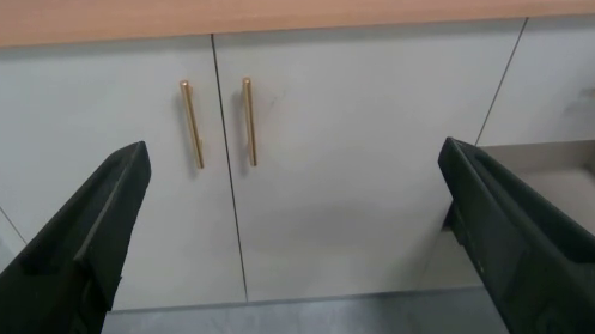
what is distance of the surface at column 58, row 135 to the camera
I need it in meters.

0.52

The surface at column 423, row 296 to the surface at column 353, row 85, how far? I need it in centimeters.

72

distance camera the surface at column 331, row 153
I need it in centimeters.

62

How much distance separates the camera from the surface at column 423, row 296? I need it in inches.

41

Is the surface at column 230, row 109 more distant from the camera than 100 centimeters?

no

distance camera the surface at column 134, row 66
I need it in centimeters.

47

